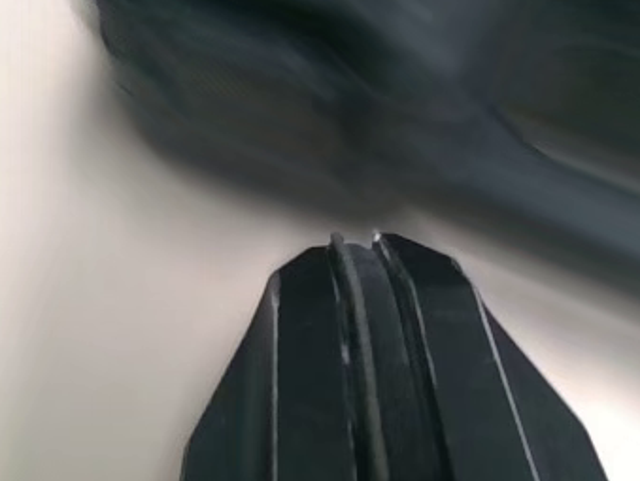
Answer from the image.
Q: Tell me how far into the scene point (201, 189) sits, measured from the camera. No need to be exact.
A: Roughly 6 in from the viewpoint.
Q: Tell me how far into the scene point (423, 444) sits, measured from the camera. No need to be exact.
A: Roughly 2 in from the viewpoint.
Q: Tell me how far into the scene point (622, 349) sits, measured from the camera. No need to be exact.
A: Roughly 5 in from the viewpoint.
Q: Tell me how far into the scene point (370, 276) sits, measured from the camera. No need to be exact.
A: Roughly 3 in from the viewpoint.
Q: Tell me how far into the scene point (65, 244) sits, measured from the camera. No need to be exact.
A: Roughly 6 in from the viewpoint.
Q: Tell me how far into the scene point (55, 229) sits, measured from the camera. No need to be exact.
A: Roughly 6 in from the viewpoint.
